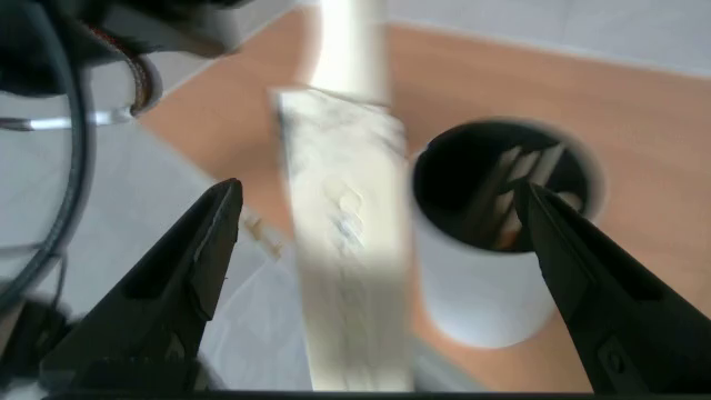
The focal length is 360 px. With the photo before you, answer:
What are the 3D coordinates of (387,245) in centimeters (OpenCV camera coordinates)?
(1.2, 1.6, 13.2)

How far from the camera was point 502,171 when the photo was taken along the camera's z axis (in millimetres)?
316

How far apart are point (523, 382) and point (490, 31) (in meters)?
0.622

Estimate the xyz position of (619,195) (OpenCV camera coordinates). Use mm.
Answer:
(353, -10, 482)

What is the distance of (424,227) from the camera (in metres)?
0.297

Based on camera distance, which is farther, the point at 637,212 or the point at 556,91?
the point at 556,91

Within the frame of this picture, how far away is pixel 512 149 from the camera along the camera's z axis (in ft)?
1.061

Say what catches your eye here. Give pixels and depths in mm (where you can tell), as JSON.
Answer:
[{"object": "blade", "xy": [346, 245]}, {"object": "holder", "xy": [501, 256], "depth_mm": 259}]

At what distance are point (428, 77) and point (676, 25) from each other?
38.9 cm

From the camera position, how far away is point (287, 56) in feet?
3.289

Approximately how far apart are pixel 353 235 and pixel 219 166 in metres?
0.709

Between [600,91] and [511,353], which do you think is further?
[600,91]

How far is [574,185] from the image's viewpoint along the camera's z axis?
0.284 metres

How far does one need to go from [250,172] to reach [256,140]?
10.5 cm

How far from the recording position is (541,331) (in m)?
0.400

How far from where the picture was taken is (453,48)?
77.2cm

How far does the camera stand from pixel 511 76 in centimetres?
69.2

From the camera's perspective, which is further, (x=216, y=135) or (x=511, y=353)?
(x=216, y=135)
